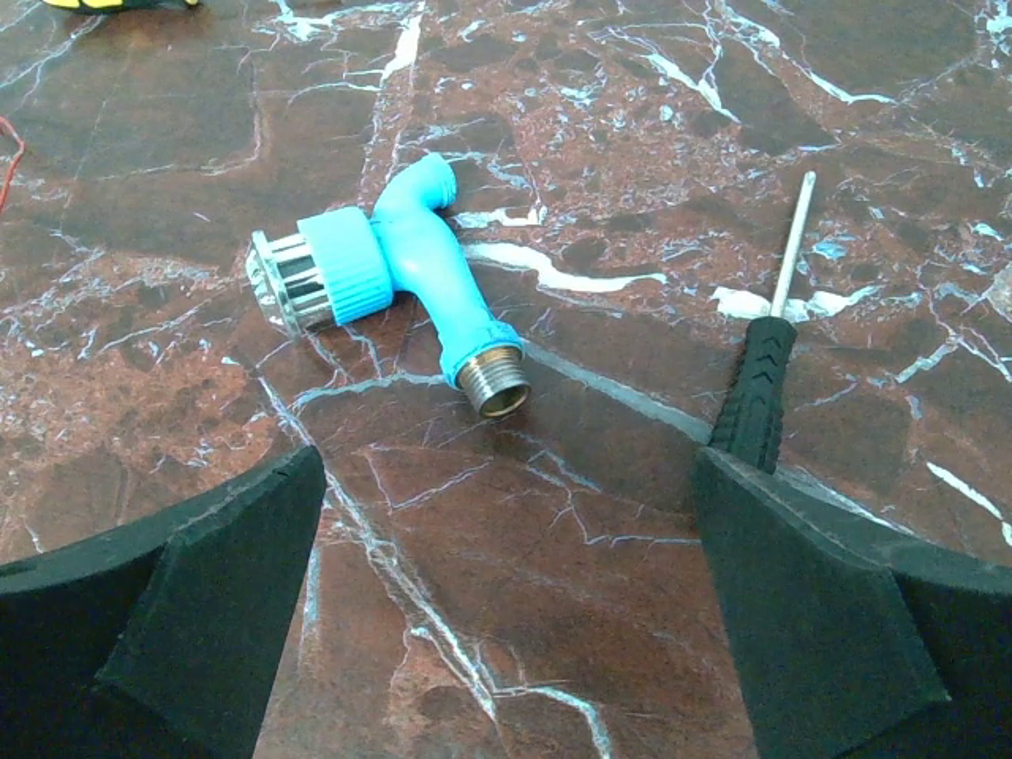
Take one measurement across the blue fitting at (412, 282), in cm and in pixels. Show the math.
Physical span ≈ 4.7 cm
Edge pixels: (334, 314), (465, 261)
Span in the image = √((465 − 334)² + (314 − 261)²) = 141 px
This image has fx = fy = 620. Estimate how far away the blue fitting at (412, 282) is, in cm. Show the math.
Distance = focal length × physical span ÷ span in the image = 620 × 4.7 ÷ 141 = 20.7 cm
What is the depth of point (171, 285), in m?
0.244
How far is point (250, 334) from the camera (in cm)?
23.1
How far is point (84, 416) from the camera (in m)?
0.223
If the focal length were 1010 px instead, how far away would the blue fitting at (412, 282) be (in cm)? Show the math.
Distance = focal length × physical span ÷ span in the image = 1010 × 4.7 ÷ 141 = 33.7 cm
